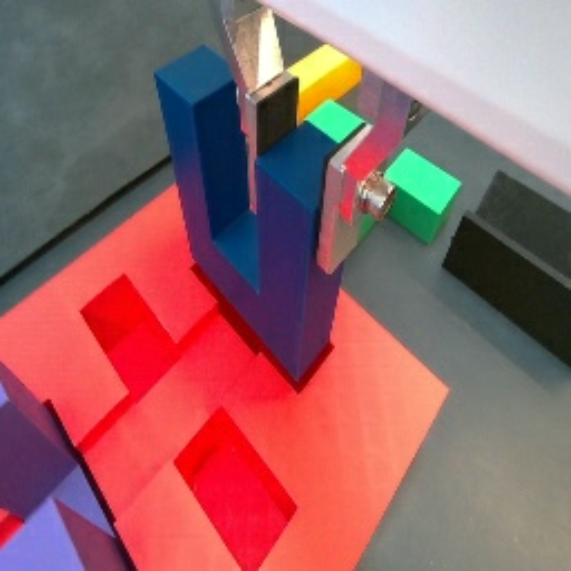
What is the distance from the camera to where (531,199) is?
0.312 m

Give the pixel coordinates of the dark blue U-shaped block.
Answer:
(250, 224)

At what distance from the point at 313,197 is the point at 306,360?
87 mm

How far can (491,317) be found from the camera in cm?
29.1

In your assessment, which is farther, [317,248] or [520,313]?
[520,313]

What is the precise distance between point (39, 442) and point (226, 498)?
0.348ft

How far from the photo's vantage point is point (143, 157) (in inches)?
14.45

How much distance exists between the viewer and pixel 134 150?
1.188 ft

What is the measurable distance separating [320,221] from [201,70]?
88mm

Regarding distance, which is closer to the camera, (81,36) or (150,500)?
(150,500)

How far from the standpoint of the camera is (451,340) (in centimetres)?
28.1

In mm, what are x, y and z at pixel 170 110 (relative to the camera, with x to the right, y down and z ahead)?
(-53, -65, 170)

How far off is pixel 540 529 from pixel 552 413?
0.067 metres

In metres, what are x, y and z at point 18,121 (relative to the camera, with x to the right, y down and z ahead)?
(-0.230, -0.111, 0.307)

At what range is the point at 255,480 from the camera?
0.222m

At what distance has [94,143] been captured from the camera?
1.118 ft

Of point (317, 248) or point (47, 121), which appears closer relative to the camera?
point (317, 248)

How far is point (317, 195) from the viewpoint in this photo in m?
0.127
